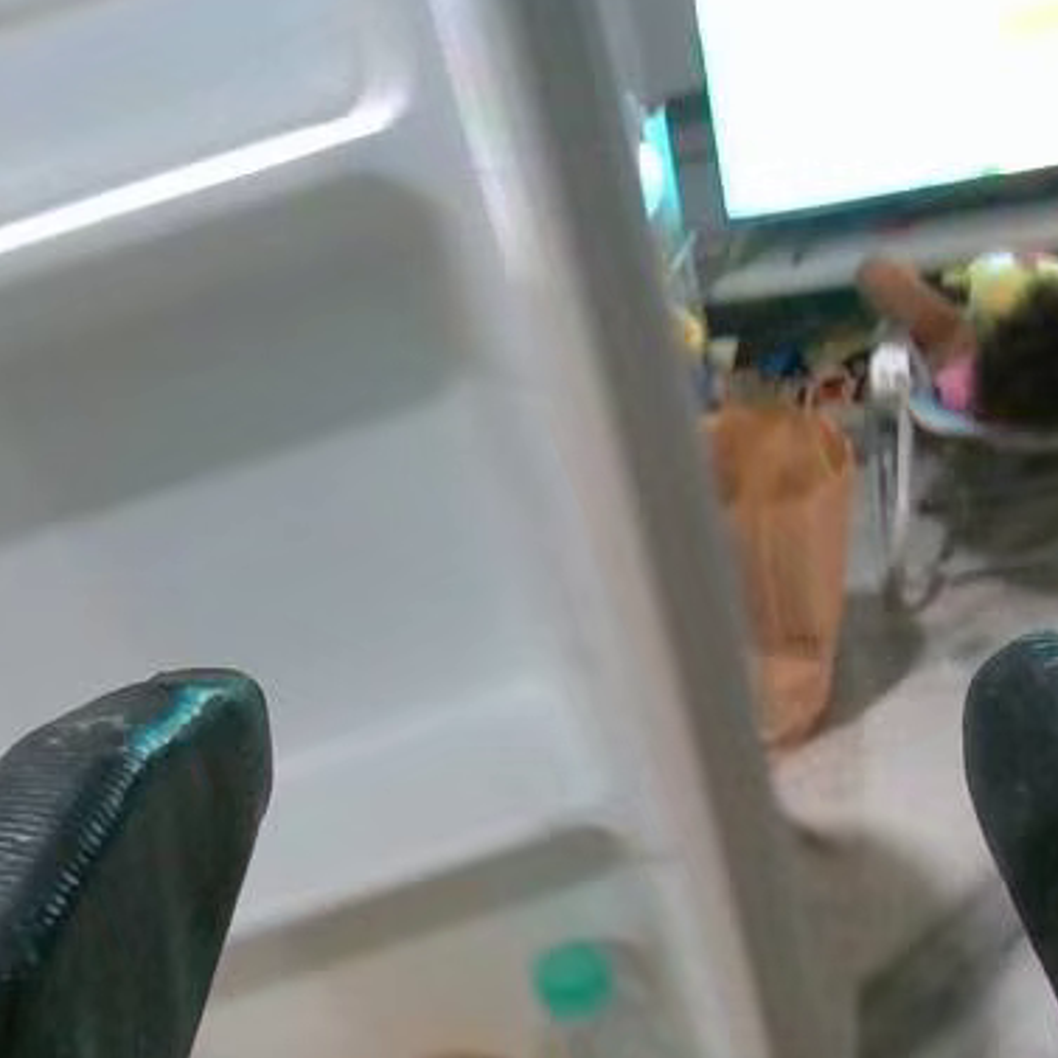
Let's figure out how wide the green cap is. 1.2 in.
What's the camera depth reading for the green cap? 17.6 in.
